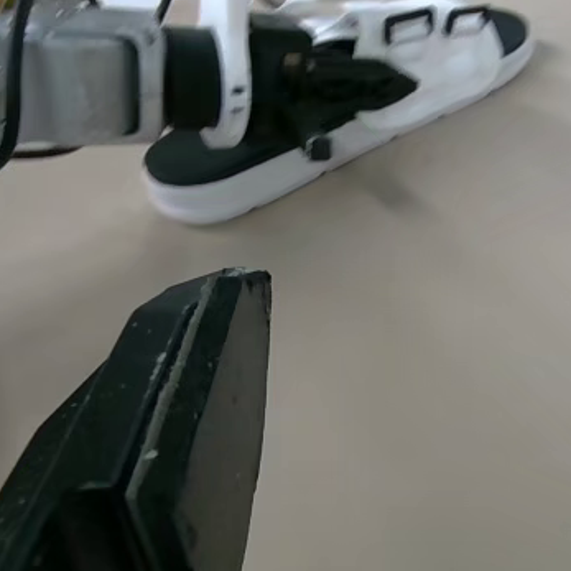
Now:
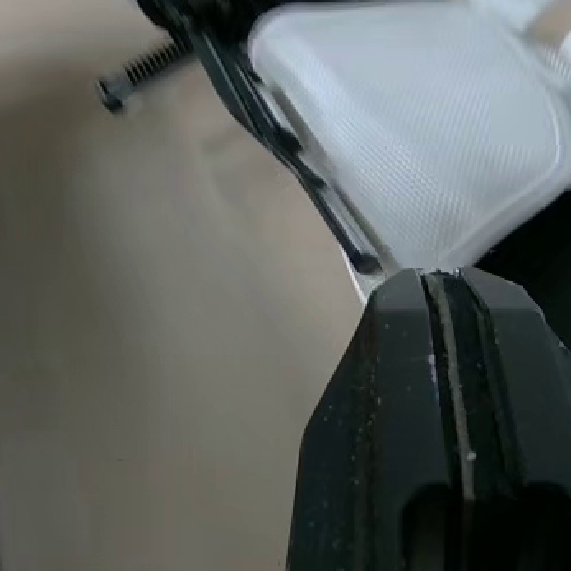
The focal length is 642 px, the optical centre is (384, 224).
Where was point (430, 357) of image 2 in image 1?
on the gripper
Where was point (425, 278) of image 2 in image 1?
on the gripper
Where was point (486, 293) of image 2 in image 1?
on the gripper
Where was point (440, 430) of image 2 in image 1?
on the gripper
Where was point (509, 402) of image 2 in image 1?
on the gripper
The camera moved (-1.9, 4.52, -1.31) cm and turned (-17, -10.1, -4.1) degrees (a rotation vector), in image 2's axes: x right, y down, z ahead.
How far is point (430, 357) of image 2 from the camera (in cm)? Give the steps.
Match in image 1: it moves with the camera, so can't triangulate
Depth by eye ≈ 6.7 cm
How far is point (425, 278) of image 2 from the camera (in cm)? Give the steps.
Match in image 1: it moves with the camera, so can't triangulate
Depth by eye ≈ 8.0 cm
